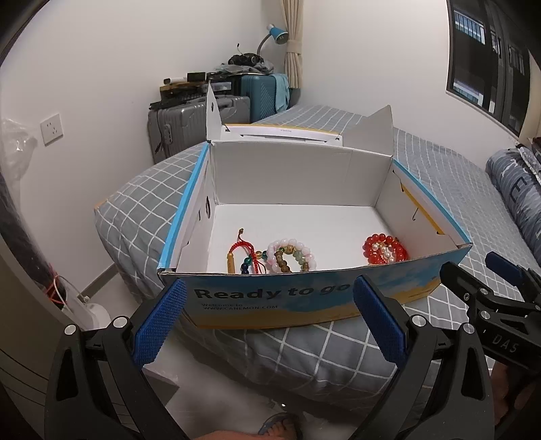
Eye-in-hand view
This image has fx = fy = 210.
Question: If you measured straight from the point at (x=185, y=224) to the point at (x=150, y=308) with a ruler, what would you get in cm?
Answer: 10.9

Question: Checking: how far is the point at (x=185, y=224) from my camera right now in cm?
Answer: 17.7

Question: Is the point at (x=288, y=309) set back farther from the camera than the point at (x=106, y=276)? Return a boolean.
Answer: false

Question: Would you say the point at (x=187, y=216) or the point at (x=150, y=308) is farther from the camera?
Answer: point at (x=187, y=216)

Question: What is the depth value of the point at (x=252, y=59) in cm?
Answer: 88.7

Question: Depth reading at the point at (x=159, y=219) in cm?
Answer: 33.2

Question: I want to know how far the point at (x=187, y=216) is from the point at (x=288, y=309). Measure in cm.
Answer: 12.7

